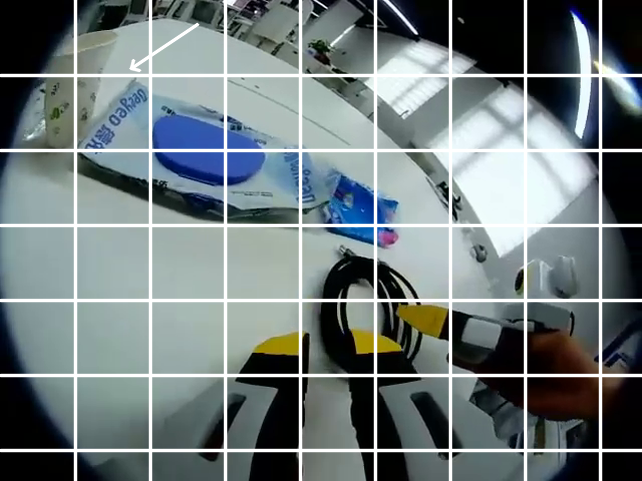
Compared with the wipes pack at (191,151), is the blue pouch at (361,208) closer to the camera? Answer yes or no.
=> No.
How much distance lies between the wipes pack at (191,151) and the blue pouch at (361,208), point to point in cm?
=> 20.9
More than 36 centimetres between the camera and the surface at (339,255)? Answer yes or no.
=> No.
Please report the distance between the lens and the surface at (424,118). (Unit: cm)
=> 256.3
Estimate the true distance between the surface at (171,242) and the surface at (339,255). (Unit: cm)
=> 14.6
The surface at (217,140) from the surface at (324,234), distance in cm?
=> 13.4
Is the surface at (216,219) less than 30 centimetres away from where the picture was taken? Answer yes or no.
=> Yes.
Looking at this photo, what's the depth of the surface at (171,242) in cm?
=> 10.1
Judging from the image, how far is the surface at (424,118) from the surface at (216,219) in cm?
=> 338.3
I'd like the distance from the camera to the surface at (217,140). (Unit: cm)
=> 15.1
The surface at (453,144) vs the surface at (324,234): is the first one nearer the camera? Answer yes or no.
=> No.
